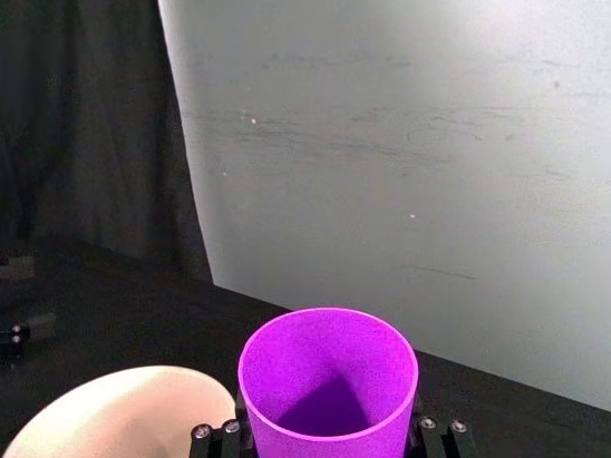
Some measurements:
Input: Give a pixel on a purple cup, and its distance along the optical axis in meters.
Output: (x=329, y=391), 0.162 meters
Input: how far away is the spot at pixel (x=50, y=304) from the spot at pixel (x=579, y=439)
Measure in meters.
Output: Just about 0.589 meters.
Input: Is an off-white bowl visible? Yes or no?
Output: Yes.
